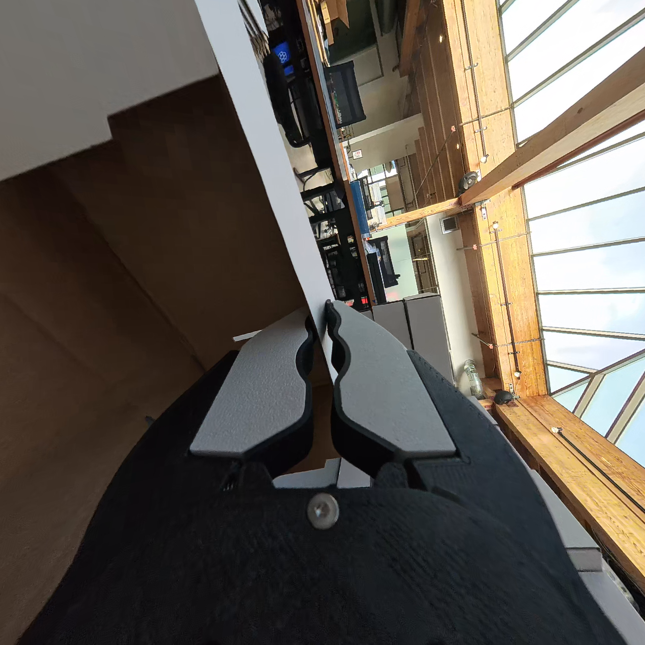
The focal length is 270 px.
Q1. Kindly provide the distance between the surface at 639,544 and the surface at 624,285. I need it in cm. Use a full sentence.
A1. The distance from the surface at 639,544 to the surface at 624,285 is 379.0 centimetres.

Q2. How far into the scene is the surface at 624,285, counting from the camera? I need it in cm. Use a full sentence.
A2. From where the picture was taken, the surface at 624,285 is about 458.0 centimetres away.

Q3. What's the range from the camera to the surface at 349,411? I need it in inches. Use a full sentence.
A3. The surface at 349,411 lies at roughly 2.9 inches from the camera.

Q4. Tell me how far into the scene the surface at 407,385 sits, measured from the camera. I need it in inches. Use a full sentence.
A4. The distance from the camera to the surface at 407,385 is 3.2 inches.

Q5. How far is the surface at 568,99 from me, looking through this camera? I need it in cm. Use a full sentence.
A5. From the lens, the surface at 568,99 is about 461.2 centimetres away.

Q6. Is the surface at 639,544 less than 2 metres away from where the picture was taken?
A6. No

